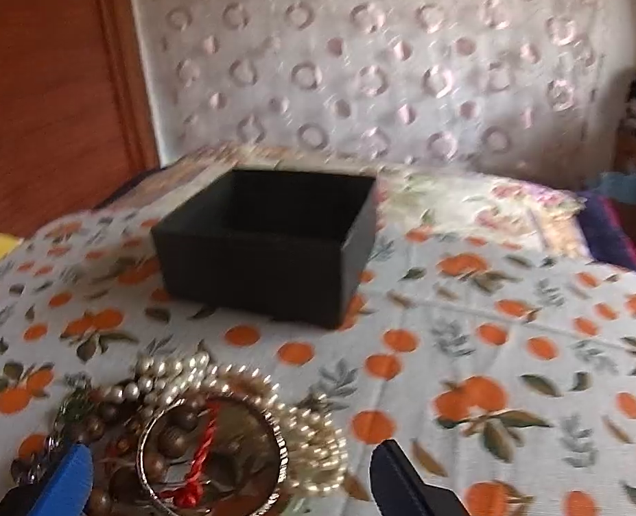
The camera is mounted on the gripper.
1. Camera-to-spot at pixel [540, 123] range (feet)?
From the lens, the spot at pixel [540, 123] is about 5.9 ft away.
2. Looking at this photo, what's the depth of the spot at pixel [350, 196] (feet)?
From the look of it, the spot at pixel [350, 196] is 1.1 ft from the camera.
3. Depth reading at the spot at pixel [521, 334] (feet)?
In this image, the depth of the spot at pixel [521, 334] is roughly 0.8 ft.
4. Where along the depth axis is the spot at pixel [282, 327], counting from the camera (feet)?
Seen from the camera, the spot at pixel [282, 327] lies at a depth of 0.8 ft.
